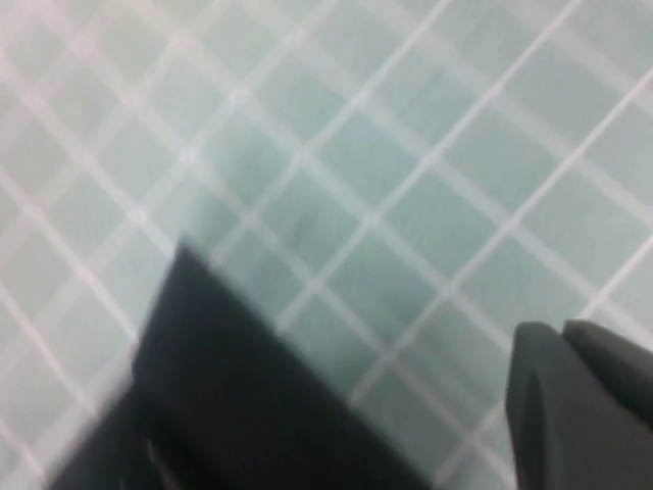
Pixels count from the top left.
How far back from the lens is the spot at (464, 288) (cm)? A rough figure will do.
The camera is 30 cm from the spot at (464, 288).

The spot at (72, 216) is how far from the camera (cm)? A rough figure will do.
About 35 cm.

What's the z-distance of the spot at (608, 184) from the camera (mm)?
Roughly 292 mm.

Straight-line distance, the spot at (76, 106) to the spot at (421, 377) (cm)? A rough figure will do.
I'd say 25 cm.

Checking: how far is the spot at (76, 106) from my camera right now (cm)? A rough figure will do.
37 cm or so.

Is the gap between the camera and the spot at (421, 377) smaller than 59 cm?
yes

